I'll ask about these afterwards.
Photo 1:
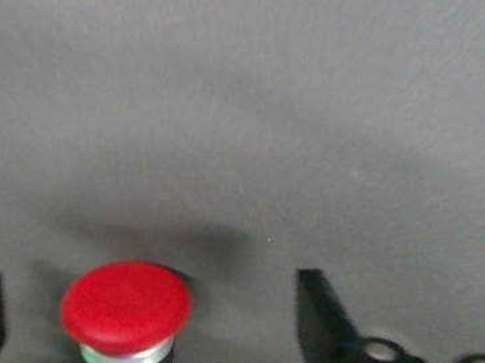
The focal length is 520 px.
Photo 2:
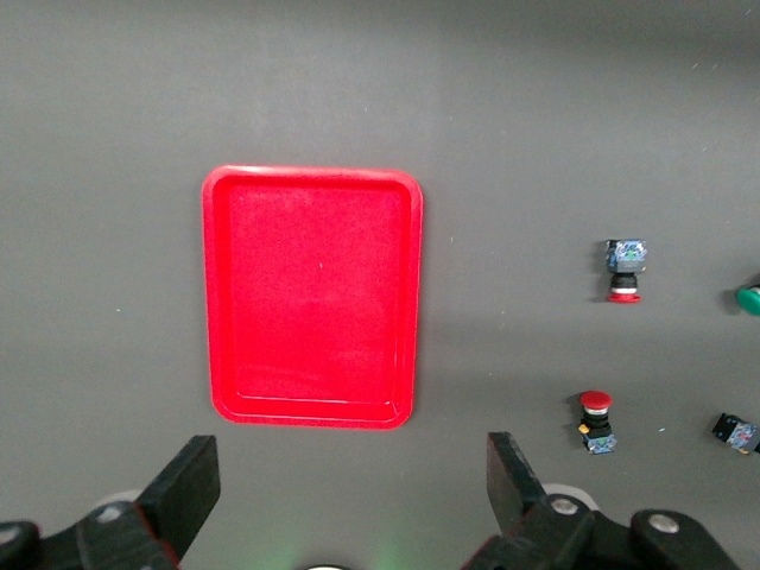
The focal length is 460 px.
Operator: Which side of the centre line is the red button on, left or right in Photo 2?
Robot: right
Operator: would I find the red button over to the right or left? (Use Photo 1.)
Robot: left
